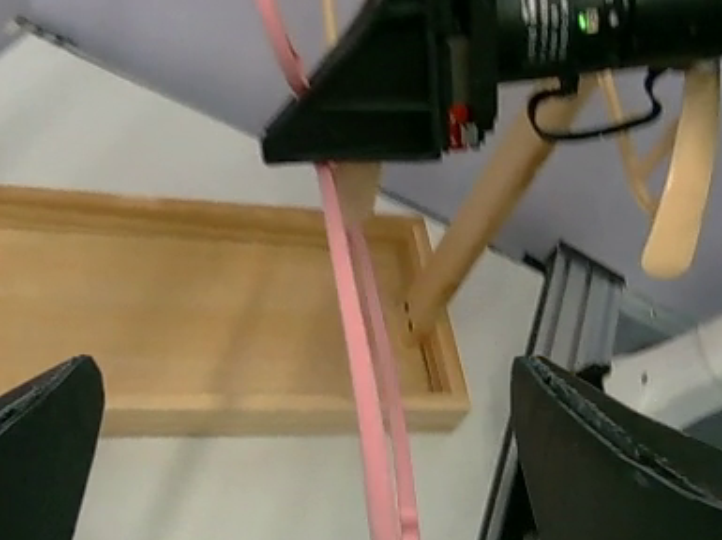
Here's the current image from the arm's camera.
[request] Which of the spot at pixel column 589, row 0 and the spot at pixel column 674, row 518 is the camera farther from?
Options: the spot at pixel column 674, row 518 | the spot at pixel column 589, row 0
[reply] the spot at pixel column 589, row 0
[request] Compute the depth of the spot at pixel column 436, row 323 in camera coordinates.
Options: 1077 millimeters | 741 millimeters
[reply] 741 millimeters
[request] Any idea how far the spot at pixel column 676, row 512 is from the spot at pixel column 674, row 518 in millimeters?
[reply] 1 millimeter
